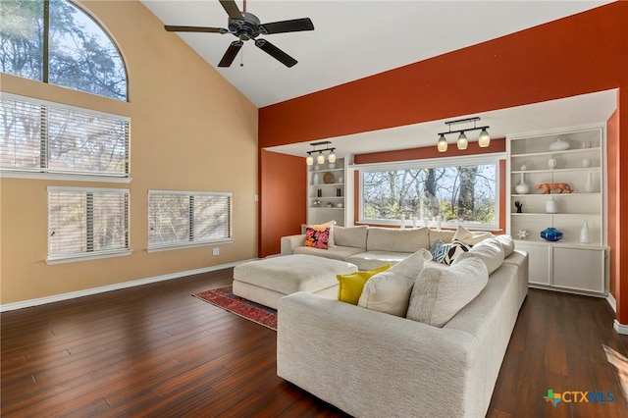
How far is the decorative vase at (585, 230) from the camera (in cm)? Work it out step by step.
Edges: (585, 221), (585, 243)
True span ≈ 30.5 cm
Span in the image = 243 − 221 = 22 px
Focal length ≈ 290 px
Depth = focal length × true span / span in the image = 290 × 30.5 / 22 = 402.0 cm
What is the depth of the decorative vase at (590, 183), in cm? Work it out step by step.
Edges: (590, 171), (590, 192)
True span ≈ 29.3 cm
Span in the image = 192 − 171 = 21 px
Depth = focal length × true span / span in the image = 290 × 29.3 / 21 = 404.6 cm
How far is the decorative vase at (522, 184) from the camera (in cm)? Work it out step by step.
Edges: (522, 172), (522, 194)
True span ≈ 33.5 cm
Span in the image = 194 − 172 = 22 px
Depth = focal length × true span / span in the image = 290 × 33.5 / 22 = 441.6 cm
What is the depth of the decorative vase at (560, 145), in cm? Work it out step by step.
Edges: (548, 146), (570, 146)
True span ≈ 31.2 cm
Span in the image = 570 − 548 = 22 px
Depth = focal length × true span / span in the image = 290 × 31.2 / 22 = 411.3 cm
